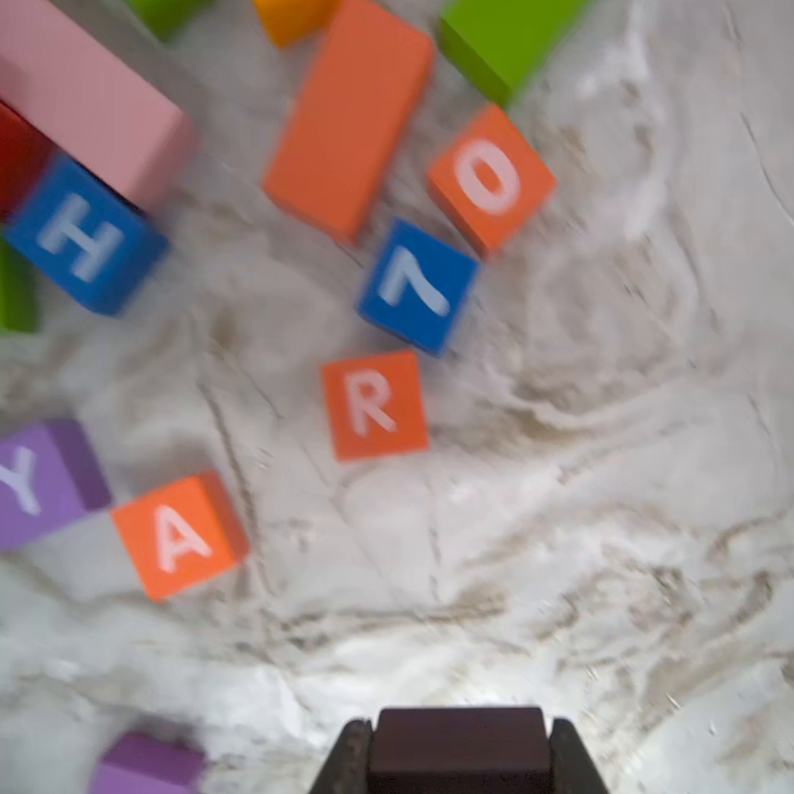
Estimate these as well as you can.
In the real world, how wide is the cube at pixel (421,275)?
About 2.9 cm.
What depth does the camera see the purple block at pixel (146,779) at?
About 16.4 cm.
